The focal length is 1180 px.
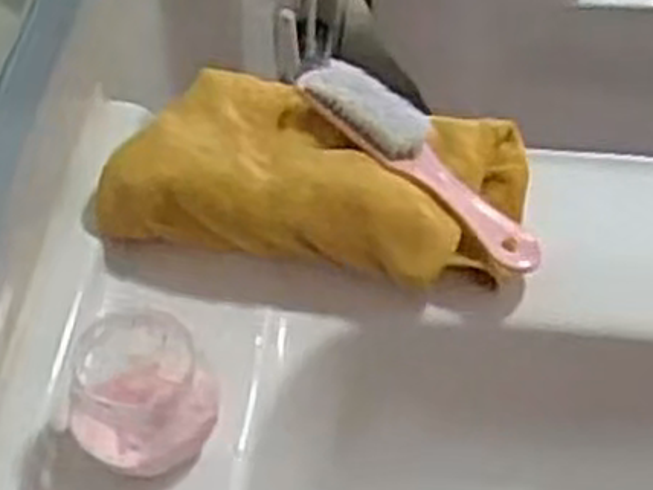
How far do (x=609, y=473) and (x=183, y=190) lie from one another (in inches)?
10.41

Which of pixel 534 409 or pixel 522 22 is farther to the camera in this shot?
pixel 522 22

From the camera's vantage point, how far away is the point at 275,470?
0.609 m

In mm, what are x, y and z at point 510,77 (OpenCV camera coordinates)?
(219, -200, 1396)

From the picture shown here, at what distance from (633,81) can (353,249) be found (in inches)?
37.04

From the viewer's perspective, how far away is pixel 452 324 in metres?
0.601

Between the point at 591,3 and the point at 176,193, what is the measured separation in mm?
841

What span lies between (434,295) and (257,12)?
3.212 ft

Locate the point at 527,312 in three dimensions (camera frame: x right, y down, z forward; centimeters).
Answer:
(10.2, 3.4, 59.7)

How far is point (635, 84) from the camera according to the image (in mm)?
1439

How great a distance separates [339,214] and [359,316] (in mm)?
54

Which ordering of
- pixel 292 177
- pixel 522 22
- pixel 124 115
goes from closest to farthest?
pixel 292 177 → pixel 124 115 → pixel 522 22

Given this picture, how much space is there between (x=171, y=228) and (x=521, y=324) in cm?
18.5

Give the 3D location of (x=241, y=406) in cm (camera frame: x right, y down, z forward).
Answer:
(-4.4, 8.3, 61.4)

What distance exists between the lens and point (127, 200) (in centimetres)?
60.1

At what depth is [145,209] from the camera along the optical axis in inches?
23.70

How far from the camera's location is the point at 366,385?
0.605 metres

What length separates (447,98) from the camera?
1.409 metres

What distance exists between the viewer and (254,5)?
59.01 inches

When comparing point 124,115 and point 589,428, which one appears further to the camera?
point 124,115

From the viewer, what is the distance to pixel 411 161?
2.009 feet

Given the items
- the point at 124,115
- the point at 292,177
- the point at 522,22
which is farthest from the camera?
the point at 522,22

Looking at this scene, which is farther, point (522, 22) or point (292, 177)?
point (522, 22)
